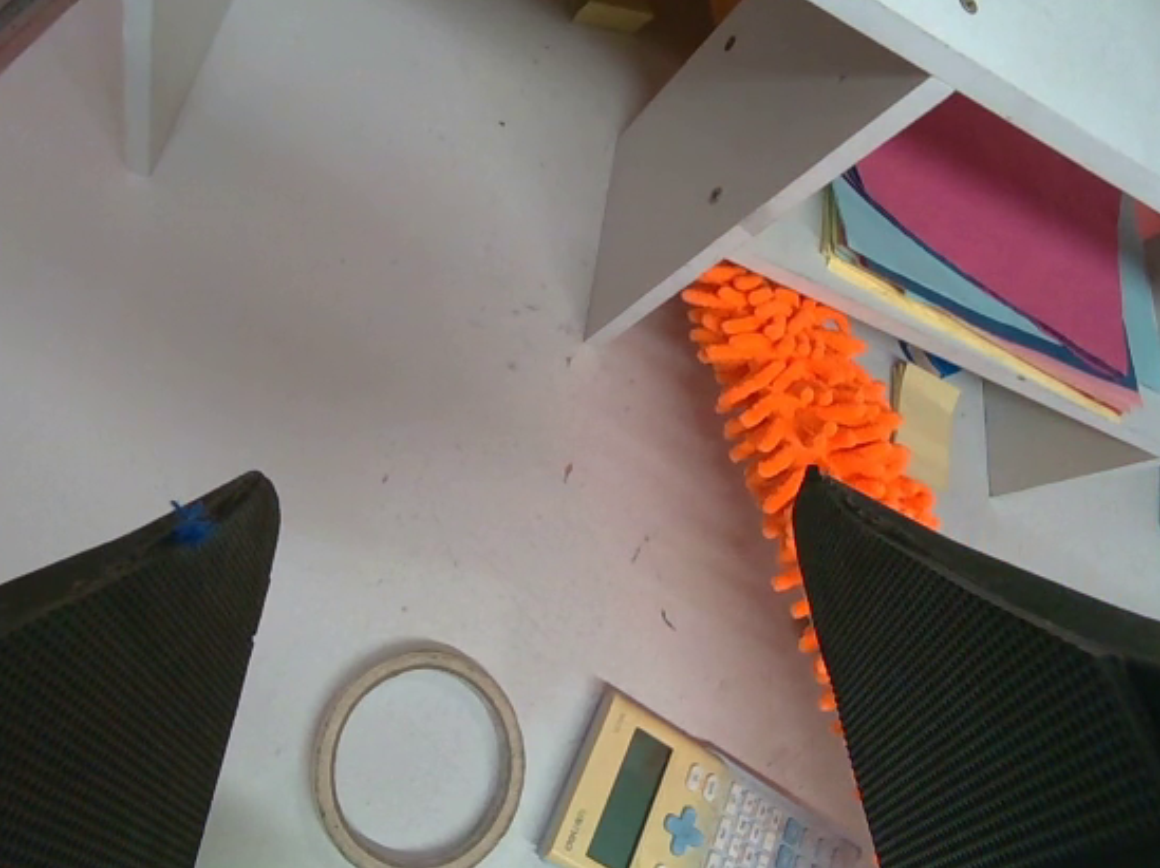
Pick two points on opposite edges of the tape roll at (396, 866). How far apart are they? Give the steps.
Real size ≈ 9.1 cm
Opposite edges: (320, 818), (516, 720)
Size in the image = √((516 − 320)² + (818 − 720)²) = 219 px
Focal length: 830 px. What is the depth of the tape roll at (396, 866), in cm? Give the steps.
Distance from the camera = focal length × real size ÷ size in the image = 830 × 9.1 ÷ 219 = 34.5 cm
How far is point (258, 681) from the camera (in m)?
0.340
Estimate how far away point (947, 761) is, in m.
0.093
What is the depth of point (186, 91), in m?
0.405
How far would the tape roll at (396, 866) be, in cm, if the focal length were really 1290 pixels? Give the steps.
Distance from the camera = focal length × real size ÷ size in the image = 1290 × 9.1 ÷ 219 = 53.6 cm
